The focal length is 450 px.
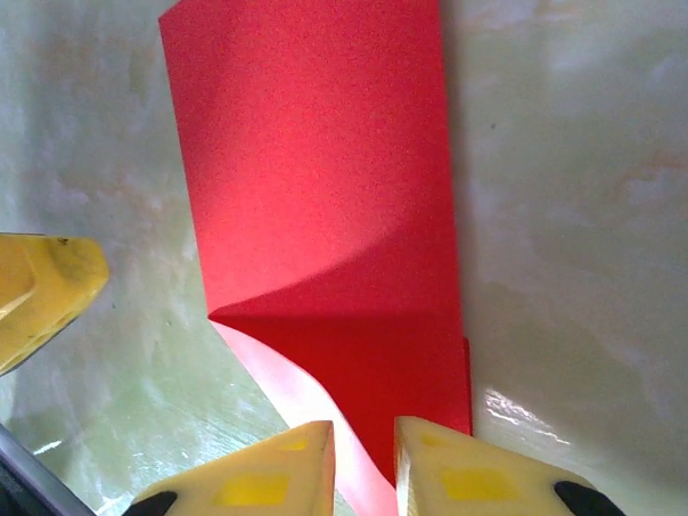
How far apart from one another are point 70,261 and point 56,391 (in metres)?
0.158

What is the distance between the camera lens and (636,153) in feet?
0.266

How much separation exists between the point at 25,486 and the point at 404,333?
1.157ft

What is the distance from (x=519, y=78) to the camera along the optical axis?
91mm

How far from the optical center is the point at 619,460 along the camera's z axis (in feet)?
0.300

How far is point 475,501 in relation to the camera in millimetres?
60

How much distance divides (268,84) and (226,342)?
0.296ft

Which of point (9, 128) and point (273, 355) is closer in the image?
point (273, 355)

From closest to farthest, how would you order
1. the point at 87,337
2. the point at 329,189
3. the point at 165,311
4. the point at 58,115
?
the point at 329,189, the point at 165,311, the point at 58,115, the point at 87,337

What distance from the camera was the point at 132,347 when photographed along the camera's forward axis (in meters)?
0.204

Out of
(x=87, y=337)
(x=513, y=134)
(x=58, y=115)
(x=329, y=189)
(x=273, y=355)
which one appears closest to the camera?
(x=513, y=134)

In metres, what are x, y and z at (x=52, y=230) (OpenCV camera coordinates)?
(-0.151, -0.014, 0.232)

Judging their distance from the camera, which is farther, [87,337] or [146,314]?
[87,337]

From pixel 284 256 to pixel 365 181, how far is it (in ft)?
0.123

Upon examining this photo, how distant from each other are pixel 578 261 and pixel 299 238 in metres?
0.074

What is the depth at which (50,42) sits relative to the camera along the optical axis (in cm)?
20.0

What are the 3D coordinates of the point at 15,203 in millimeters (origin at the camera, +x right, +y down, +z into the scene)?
(-187, -31, 255)

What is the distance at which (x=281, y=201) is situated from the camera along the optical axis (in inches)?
5.23

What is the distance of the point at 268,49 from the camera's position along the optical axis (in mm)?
126

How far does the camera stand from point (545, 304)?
9.5 centimetres

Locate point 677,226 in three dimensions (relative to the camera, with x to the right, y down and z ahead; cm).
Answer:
(6.1, -0.6, 7.9)

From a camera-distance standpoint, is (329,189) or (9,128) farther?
(9,128)

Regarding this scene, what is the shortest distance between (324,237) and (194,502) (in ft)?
0.253
